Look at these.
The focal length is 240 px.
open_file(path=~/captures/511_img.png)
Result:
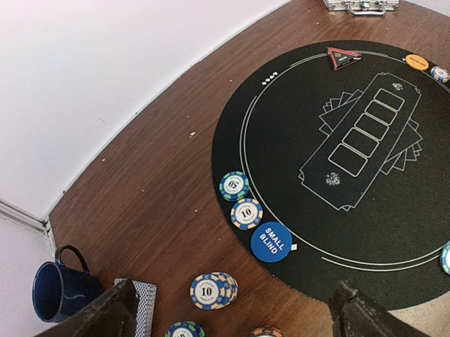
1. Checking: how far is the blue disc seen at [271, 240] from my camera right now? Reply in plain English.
Its depth is about 26.5 cm.
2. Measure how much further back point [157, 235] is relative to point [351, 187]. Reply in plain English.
Point [157, 235] is 5.5 cm farther back.
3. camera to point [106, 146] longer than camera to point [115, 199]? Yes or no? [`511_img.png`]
yes
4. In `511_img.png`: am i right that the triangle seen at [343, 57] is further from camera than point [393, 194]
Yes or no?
yes
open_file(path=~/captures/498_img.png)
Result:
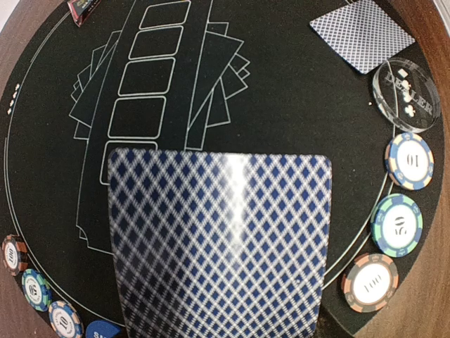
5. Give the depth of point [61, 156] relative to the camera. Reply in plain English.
About 16.8 cm.
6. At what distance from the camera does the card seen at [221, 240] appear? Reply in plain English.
Approximately 6.1 cm.
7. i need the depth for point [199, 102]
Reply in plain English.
It's 15.9 cm away.
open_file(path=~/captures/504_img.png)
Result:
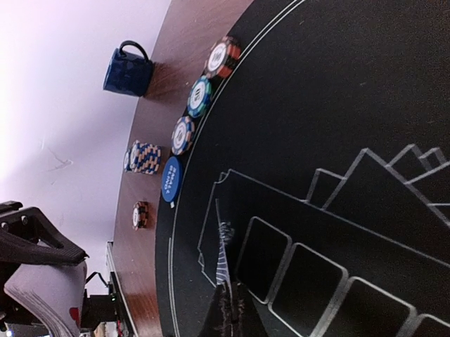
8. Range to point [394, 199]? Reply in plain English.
That's 7.8 cm.
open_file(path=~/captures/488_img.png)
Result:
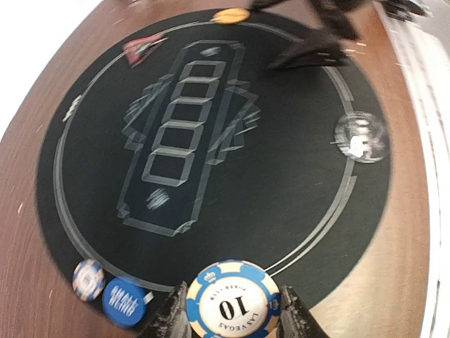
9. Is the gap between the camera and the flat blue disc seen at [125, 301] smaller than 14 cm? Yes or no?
no
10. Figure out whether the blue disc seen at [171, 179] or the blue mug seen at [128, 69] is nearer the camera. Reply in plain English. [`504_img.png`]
The blue disc, by the look of it.
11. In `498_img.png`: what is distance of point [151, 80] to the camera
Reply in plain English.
16.7 cm.
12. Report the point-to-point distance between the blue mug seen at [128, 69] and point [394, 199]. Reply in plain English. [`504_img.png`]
About 45.3 cm apart.
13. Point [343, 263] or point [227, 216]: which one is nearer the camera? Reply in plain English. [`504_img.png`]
It's point [343, 263].
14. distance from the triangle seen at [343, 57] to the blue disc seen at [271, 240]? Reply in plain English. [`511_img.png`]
Close to 35.6 cm.
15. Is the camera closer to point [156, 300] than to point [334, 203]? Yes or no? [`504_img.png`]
no
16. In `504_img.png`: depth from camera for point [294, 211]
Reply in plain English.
The camera is 11.8 cm from point [294, 211].
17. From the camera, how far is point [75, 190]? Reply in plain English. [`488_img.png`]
It's about 24.8 cm away.
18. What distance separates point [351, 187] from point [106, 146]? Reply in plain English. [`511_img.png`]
My estimate is 47.9 cm.
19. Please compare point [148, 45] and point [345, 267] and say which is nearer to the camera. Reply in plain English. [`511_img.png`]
Point [345, 267] sits closer.
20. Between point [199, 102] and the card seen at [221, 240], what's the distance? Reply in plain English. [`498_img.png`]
Close to 12.1 cm.
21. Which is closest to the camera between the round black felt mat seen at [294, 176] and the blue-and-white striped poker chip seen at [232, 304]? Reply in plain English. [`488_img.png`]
The blue-and-white striped poker chip is the nearer one.
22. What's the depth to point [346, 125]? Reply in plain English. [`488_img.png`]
Point [346, 125] sits about 24.0 cm away.
